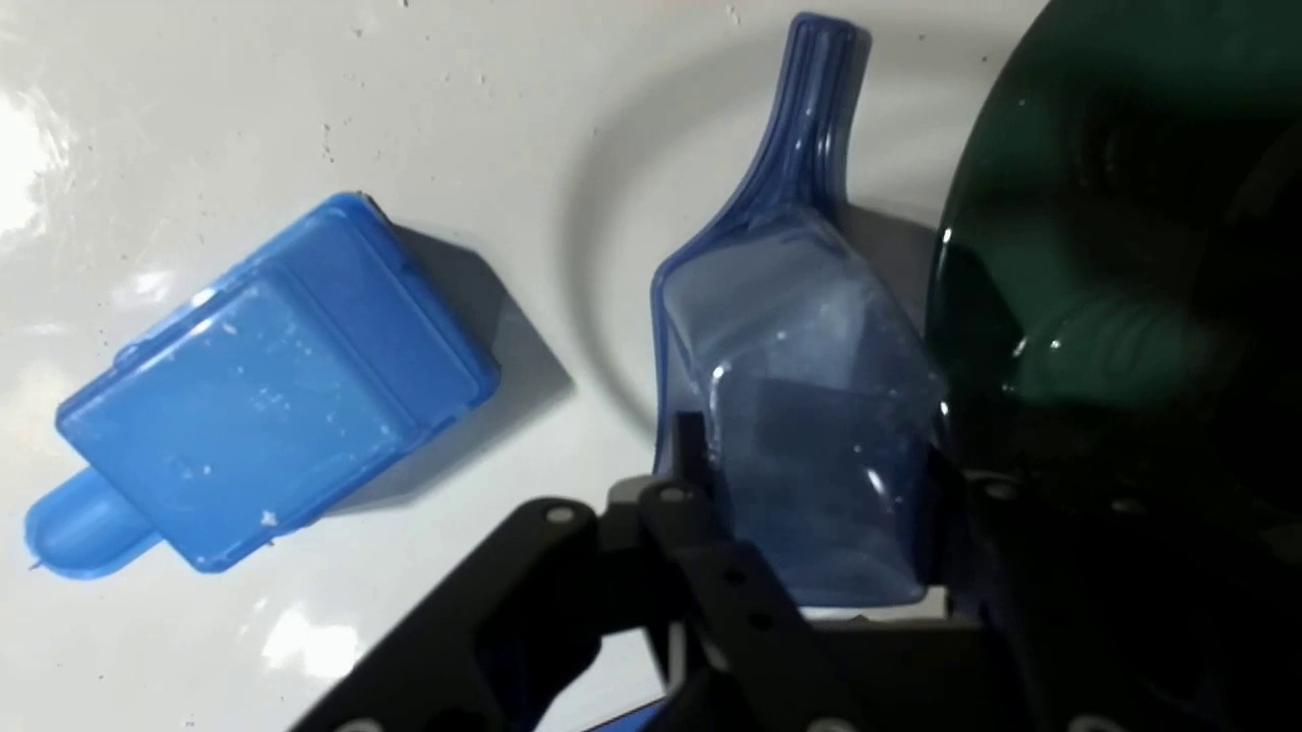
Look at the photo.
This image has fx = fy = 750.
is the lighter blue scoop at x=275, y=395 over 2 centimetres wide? Yes.
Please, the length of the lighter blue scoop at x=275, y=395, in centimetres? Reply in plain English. The estimate for the length of the lighter blue scoop at x=275, y=395 is 12.8 centimetres.
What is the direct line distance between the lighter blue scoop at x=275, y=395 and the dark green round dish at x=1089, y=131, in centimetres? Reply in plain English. The lighter blue scoop at x=275, y=395 and the dark green round dish sit about 19.8 centimetres from each other.
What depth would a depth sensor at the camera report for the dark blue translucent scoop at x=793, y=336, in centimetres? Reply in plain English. Measured from the camera, the dark blue translucent scoop at x=793, y=336 is 14.9 centimetres away.
